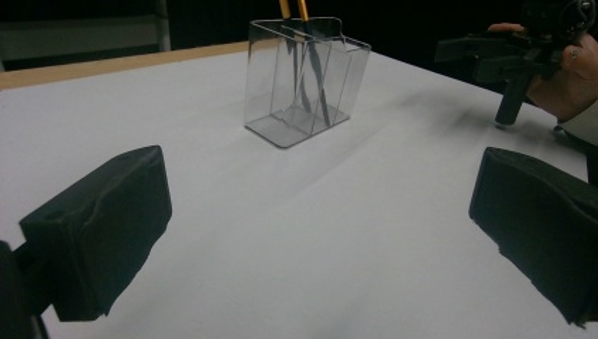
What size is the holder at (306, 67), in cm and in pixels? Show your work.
Physical size ≈ 12.7 cm
Edge pixels: (303, 139), (311, 20)
Apparent size = √((311 - 303)² + (139 - 20)²) = 119 px
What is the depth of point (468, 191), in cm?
29.0
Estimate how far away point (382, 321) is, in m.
0.172
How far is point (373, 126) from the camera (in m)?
0.371
